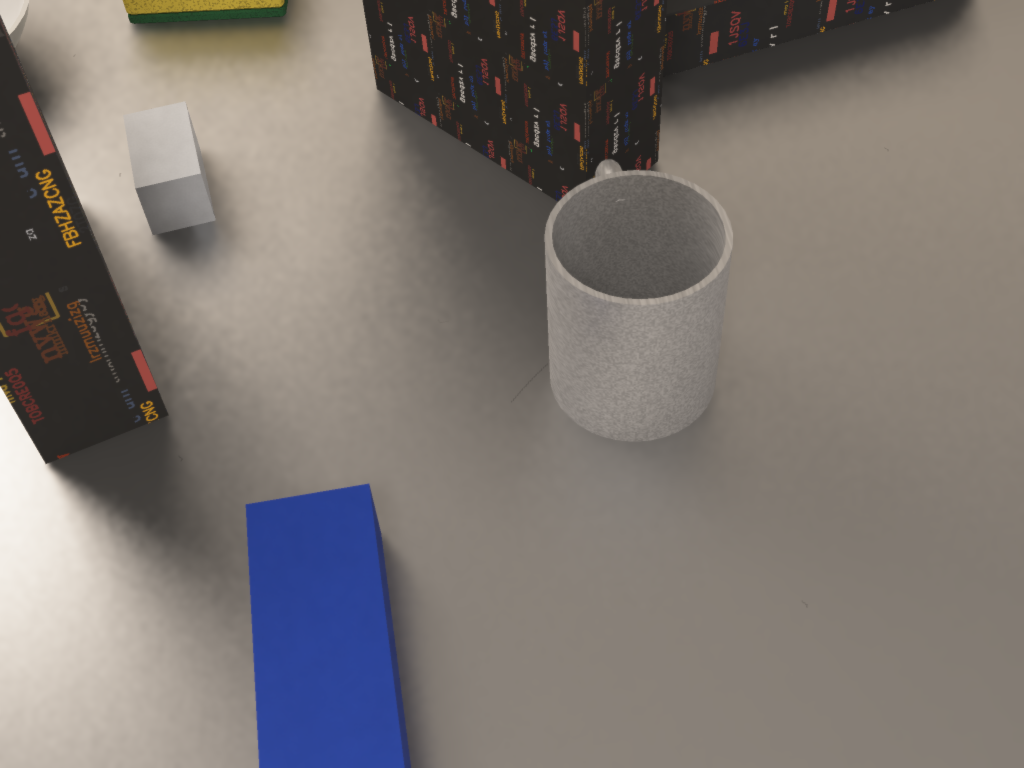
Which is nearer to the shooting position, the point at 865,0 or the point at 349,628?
the point at 349,628

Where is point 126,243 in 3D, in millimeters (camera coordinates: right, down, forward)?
(-200, -73, 669)

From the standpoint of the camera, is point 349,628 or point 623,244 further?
point 623,244

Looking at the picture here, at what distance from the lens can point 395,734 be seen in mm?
457

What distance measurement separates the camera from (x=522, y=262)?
0.65 m

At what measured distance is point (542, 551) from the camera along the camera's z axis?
544 millimetres

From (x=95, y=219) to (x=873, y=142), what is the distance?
416 millimetres

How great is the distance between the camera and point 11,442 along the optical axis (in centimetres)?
59.3

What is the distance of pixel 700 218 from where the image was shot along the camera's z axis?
55.1 cm

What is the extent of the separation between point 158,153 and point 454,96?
0.16m

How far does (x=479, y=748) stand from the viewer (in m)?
0.49

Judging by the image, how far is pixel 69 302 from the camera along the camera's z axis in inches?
20.60

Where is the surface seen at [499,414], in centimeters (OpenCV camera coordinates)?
(-0.6, 1.4, 59.0)

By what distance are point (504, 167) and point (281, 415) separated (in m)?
0.19

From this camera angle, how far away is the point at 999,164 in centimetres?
67.5

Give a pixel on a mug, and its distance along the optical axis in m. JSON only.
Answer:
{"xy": [636, 342], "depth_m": 0.522}

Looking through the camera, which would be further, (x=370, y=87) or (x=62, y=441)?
(x=370, y=87)

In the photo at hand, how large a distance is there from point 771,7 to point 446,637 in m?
0.41
